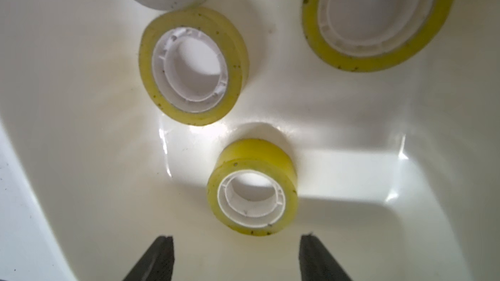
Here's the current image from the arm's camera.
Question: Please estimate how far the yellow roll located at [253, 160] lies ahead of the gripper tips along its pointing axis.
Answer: 32 mm

